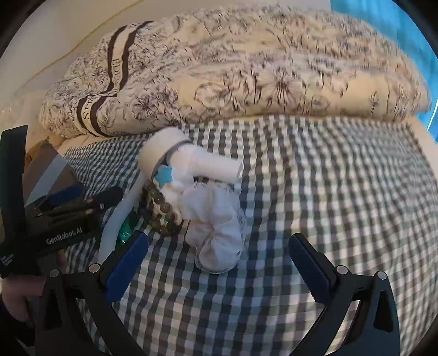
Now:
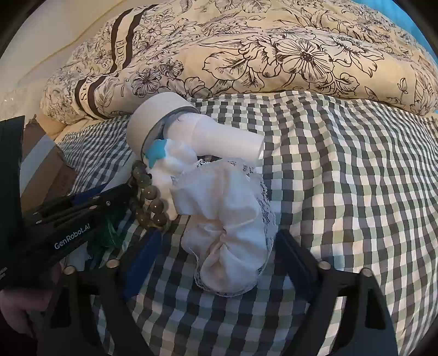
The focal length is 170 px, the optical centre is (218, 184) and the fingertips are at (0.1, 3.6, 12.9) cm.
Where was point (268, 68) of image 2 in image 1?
[248, 97]
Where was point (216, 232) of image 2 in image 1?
[208, 230]
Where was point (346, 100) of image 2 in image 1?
[317, 119]
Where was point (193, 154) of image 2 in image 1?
[191, 177]
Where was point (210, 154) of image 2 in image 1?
[202, 175]
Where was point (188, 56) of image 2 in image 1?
[181, 85]
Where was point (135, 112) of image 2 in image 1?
[145, 145]
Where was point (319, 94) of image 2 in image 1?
[292, 118]
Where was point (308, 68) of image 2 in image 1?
[283, 95]
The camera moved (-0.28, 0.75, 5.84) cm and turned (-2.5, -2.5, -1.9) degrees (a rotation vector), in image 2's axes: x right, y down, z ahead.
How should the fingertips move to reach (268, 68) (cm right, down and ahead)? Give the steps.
In image 1: (248, 97)
Lens distortion: too large to triangulate
Depth by eye ≈ 19.1 cm
Right of the camera ≈ 7.0 cm
Down from the camera ≈ -16.4 cm
From the fingertips = (right, down, depth) − fingertips = (7.0, -16.4, 19.1) − (0.1, 3.6, 12.9) = (6.9, -20.0, 6.2) cm
If I closed now, would that point be between the fingertips? no
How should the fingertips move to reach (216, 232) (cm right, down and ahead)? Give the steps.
In image 1: (208, 230)
Lens distortion: small
Corrected for the turn = (208, 230) rotated by (2.5, 2.5, 1.9) degrees = (214, 222)
Parallax in y = 222 − 232 = -10 px
Pixels from centre = 222 − 184 = 38 px
Depth = (focal length × move down − pixels from centre × move ahead) ÷ parallax = (170 × 0.75 − 38 × 5.84) ÷ (-10) = (127.5 − 221.92) ÷ (-10) = -94.42 ÷ (-10) = 9.4 cm
Right of the camera = (x − centre x) × depth ÷ focal length = (216 − 218) × 9.4 ÷ 170 = -0.1 cm
Down from the camera = (y − centre y) × depth ÷ focal length = (232 − 184) × 9.4 ÷ 170 = 2.7 cm
From the fingertips = (right, down, depth) − fingertips = (-0.1, 2.7, 9.4) − (0.1, 3.6, 12.9) = (-0.2, -0.9, -3.5) cm
If I closed now, would that point be between the fingertips? maybe
